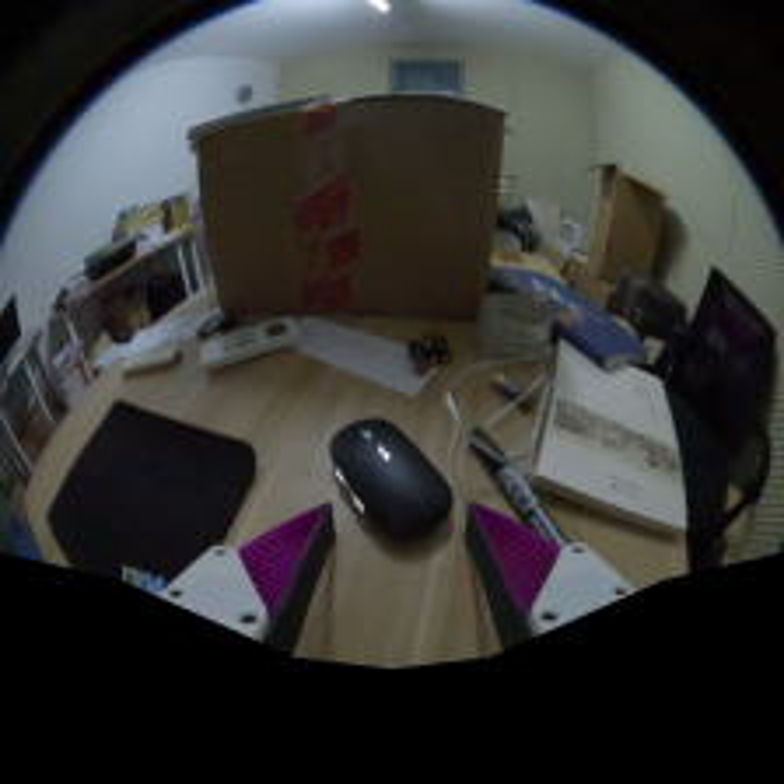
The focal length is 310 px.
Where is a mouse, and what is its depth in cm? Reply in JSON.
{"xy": [386, 477], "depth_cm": 18.6}
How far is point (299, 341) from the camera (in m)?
0.360
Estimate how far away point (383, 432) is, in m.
0.215
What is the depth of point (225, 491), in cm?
19.5
